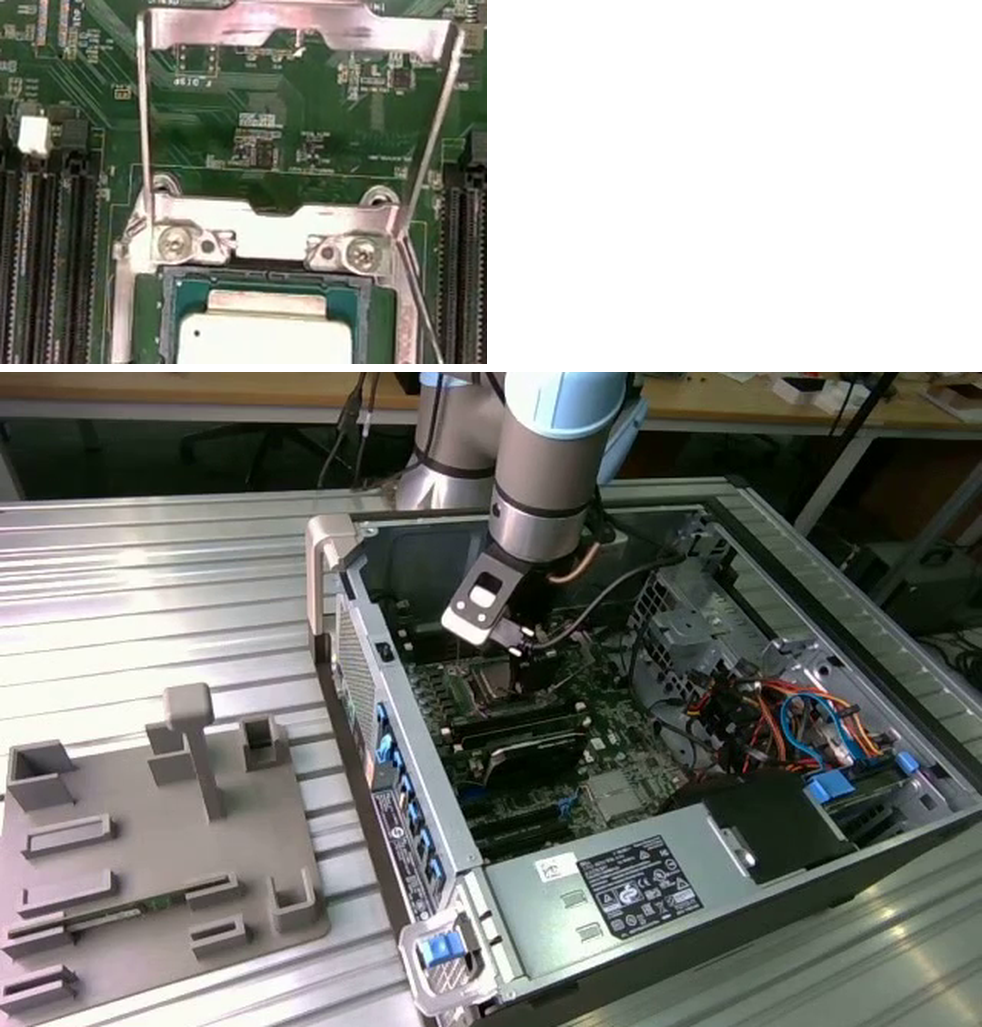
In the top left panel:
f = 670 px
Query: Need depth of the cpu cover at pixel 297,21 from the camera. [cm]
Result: 12.3 cm.
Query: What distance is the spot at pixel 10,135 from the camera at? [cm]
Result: 16.2 cm.
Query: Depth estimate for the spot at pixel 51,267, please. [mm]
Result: 167 mm.
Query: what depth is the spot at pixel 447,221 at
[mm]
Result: 172 mm.
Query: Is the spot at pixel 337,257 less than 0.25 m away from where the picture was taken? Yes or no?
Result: Yes.
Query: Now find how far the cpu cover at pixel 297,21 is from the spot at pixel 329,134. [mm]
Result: 54 mm.
